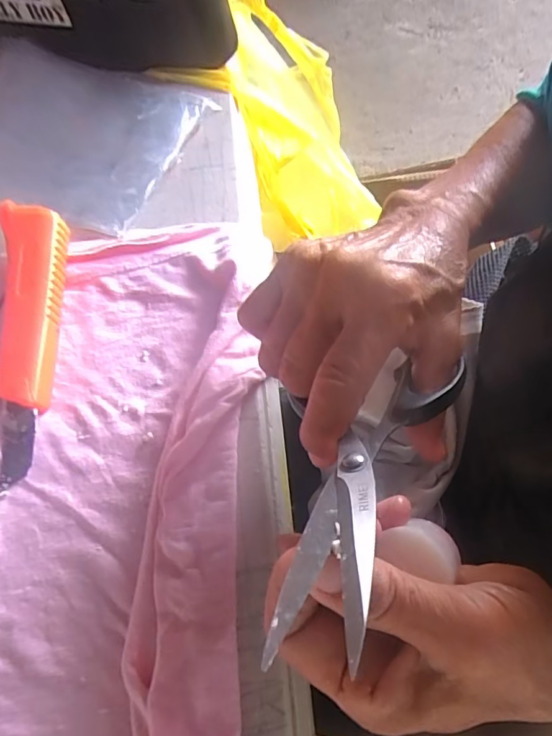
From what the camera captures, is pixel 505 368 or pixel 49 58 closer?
pixel 505 368

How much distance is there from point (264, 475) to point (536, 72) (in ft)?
5.624

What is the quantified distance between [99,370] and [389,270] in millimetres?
181

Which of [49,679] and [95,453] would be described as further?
[95,453]

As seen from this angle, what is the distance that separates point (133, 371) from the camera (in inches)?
11.34

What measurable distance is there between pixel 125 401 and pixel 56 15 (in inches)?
11.97

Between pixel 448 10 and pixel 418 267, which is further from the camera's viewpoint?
pixel 448 10

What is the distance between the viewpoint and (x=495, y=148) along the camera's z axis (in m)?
0.286

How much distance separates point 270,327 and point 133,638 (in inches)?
6.12

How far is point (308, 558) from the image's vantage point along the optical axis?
0.137 meters

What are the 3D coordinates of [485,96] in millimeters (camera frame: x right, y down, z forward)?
(629, -765, 1459)

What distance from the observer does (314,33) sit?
5.759ft

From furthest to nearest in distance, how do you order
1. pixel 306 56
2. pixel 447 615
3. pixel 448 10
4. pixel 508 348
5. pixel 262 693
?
pixel 448 10 → pixel 306 56 → pixel 508 348 → pixel 262 693 → pixel 447 615

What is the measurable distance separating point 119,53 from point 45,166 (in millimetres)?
107

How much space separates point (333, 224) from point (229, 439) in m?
0.280

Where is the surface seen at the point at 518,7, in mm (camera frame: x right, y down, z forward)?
(769, -1078, 1576)

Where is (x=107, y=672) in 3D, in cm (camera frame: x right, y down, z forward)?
(-7.6, 14.0, 20.6)

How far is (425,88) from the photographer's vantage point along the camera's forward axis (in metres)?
1.498

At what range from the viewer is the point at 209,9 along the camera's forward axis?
0.405m

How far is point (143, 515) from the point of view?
0.794 feet

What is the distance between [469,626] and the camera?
0.119 meters

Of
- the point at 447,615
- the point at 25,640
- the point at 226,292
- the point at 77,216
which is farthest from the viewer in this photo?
the point at 77,216

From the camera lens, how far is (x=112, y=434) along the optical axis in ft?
0.878
